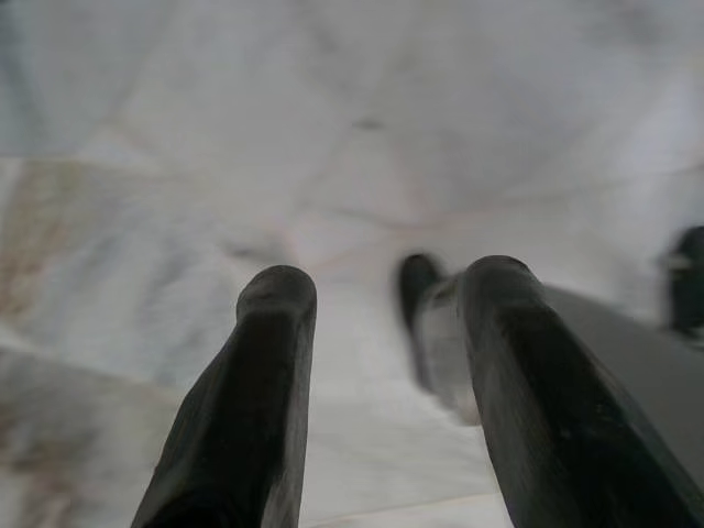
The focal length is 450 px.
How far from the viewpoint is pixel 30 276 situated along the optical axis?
2.299ft

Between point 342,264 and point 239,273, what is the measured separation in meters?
0.148

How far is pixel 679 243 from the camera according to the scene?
0.583 m

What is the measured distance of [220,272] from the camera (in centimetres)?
64.1

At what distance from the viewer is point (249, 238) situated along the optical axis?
2.070 ft

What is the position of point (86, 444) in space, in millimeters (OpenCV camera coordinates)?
(-469, 315, 784)

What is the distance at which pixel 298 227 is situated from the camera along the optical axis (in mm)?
623

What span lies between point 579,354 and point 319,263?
1.854 ft

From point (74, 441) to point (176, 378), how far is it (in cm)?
28.1

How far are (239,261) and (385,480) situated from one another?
0.380m

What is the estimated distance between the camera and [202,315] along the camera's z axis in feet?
2.138

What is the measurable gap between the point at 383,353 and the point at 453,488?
223 millimetres

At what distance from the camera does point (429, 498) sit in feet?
2.123

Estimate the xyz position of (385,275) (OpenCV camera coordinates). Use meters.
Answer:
(0.043, 0.014, 0.618)

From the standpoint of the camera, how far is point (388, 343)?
0.626m

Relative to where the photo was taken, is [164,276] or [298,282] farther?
[164,276]

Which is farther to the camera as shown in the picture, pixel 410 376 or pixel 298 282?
pixel 410 376

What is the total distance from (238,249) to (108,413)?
15.22 inches

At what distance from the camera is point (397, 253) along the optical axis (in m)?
0.614

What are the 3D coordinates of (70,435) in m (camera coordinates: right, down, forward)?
(-0.498, 0.299, 0.787)
